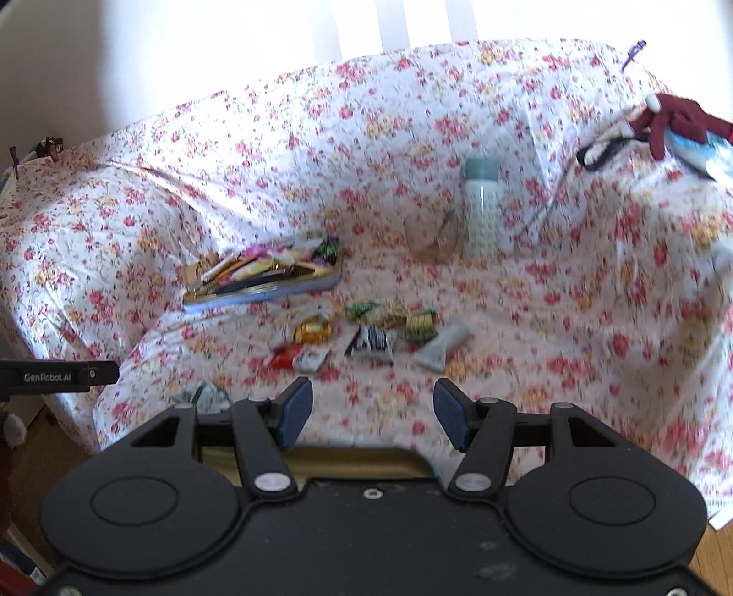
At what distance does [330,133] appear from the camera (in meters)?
0.549

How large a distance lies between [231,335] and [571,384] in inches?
18.16

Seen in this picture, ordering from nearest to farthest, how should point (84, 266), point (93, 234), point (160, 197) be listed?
point (84, 266)
point (93, 234)
point (160, 197)

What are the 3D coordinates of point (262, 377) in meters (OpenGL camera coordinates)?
(-0.140, -0.096, -0.402)

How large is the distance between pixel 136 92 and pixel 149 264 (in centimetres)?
45.1

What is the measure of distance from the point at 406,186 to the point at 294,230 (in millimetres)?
265

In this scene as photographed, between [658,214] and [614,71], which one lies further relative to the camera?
[614,71]

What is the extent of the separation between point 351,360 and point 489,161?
1.362ft

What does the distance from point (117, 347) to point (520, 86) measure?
0.827 metres

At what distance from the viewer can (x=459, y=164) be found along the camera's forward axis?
59.1 centimetres

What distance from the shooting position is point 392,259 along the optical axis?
2.109 feet

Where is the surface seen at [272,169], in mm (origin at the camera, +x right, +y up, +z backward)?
(-196, 248, -598)

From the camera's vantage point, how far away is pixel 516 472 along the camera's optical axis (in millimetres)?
249

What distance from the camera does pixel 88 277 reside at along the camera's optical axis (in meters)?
0.424

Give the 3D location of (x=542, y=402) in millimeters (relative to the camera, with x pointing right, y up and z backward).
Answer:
(168, -104, -305)

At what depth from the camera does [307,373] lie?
39.9 centimetres

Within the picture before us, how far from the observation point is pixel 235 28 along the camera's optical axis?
48.5 cm

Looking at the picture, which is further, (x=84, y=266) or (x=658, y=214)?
(x=84, y=266)

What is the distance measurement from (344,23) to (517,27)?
325 mm

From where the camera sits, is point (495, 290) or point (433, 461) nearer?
point (433, 461)

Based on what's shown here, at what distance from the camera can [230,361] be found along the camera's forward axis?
1.421 feet

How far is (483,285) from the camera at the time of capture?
0.510 m

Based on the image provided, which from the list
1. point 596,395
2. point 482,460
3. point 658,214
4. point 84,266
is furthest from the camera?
point 84,266
